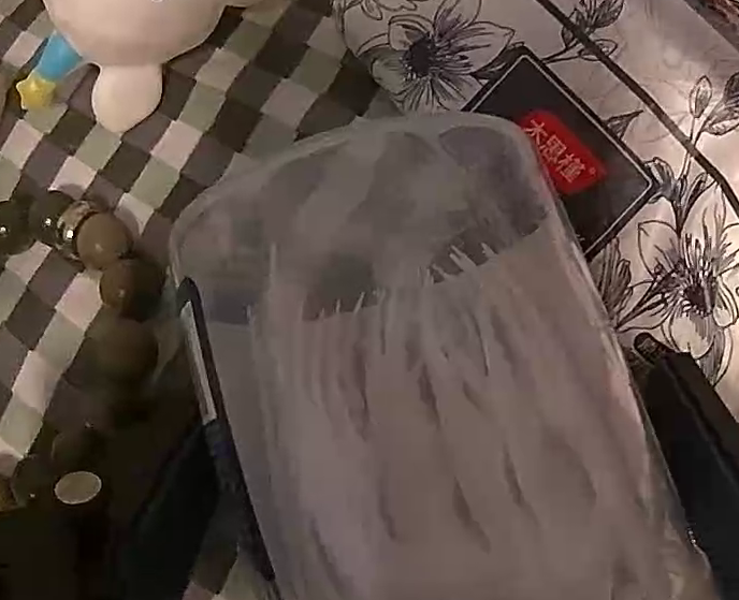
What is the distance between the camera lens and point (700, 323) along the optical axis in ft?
0.36

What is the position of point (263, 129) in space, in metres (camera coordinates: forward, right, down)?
(0.138, -0.023, -0.036)

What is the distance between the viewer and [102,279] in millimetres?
128

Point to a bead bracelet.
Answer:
(23, 322)

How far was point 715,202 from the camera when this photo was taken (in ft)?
0.35

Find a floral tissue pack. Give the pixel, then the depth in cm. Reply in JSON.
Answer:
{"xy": [647, 149], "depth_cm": 11.2}

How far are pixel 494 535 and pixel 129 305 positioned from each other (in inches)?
3.31

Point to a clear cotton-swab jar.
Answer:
(454, 428)

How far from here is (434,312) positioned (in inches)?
3.51

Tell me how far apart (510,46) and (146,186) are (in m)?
0.08

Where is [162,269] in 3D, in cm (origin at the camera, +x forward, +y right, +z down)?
(13.1, -4.2, -0.5)

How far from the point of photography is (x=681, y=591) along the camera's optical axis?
0.08 metres

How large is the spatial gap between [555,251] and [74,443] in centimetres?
9.6

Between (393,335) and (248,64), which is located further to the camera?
(248,64)

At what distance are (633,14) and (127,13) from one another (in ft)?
0.33

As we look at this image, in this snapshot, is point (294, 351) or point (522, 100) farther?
point (522, 100)

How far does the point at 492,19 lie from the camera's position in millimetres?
120

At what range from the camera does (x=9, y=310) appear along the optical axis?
0.13 meters

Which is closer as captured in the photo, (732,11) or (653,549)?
(653,549)

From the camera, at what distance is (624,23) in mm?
112
